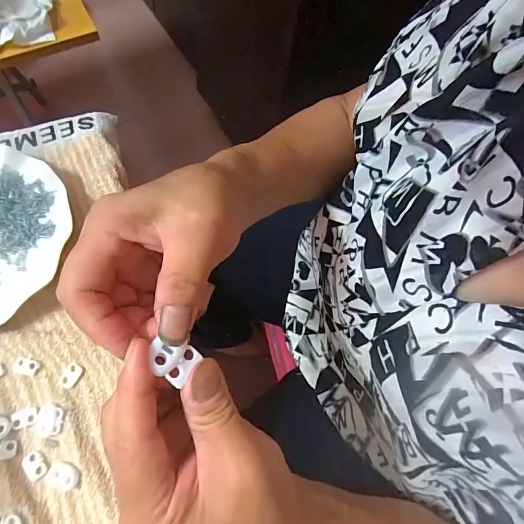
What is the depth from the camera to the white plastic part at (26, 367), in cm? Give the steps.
Edge pixels: (12, 367), (40, 367)
Physical span across the view: about 2.3 cm
Span in the image = 40 - 12 = 28 px
Focal length: about 360 px
Distance = focal length * physical span / span in the image = 360 * 2.3 / 28 = 29.6 cm
